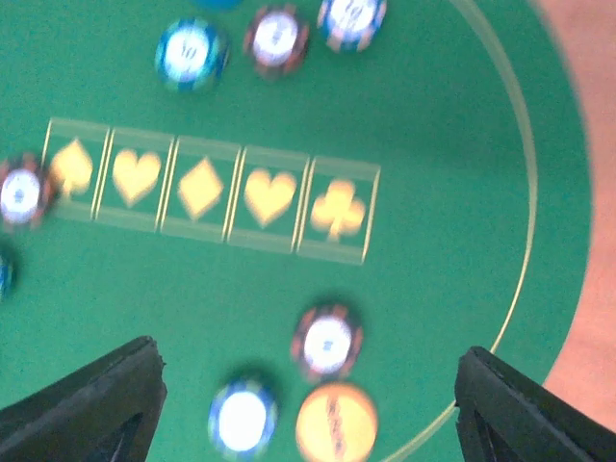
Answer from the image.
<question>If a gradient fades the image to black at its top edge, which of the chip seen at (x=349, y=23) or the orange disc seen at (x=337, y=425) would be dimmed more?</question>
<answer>The chip</answer>
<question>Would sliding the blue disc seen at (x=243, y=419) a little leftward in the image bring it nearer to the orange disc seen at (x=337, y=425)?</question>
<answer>No</answer>
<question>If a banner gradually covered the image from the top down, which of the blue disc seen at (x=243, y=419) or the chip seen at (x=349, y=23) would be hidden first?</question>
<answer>The chip</answer>
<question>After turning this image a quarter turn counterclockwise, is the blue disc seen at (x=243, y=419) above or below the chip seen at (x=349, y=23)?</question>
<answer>Below</answer>
